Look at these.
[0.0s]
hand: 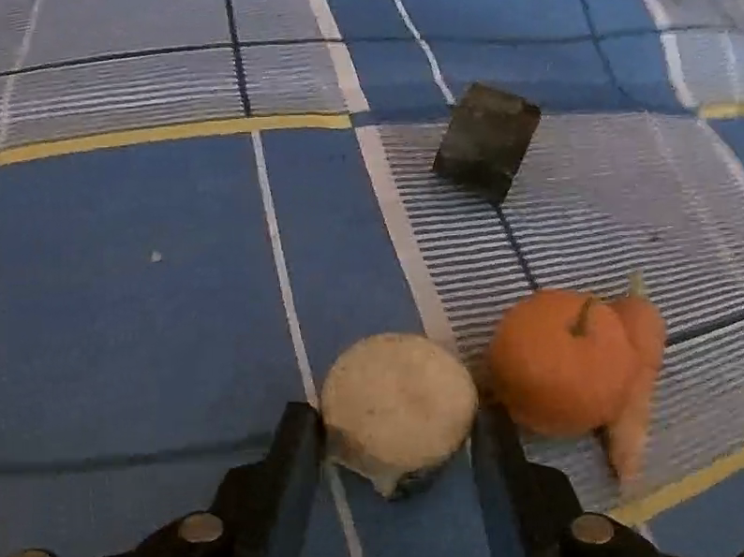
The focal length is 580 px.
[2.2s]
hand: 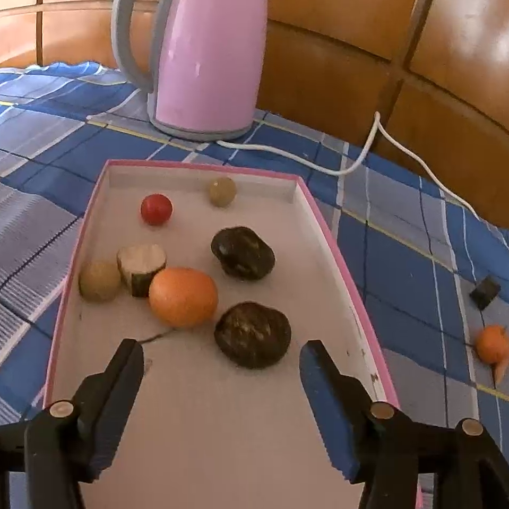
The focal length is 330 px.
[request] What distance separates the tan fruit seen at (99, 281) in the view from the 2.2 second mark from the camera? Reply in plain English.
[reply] Close to 197 millimetres.
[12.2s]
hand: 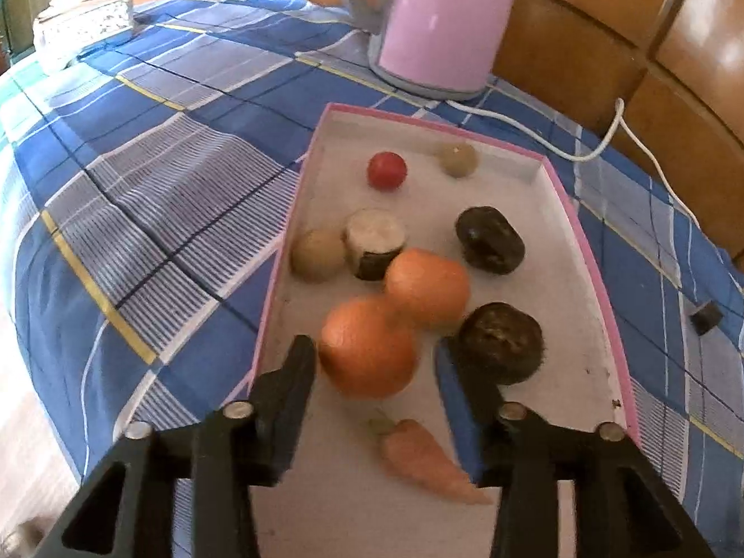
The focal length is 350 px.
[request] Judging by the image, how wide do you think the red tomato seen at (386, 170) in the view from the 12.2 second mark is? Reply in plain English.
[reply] Looks like 27 millimetres.
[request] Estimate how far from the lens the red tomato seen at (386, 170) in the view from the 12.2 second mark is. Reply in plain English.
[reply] Somewhere near 220 millimetres.
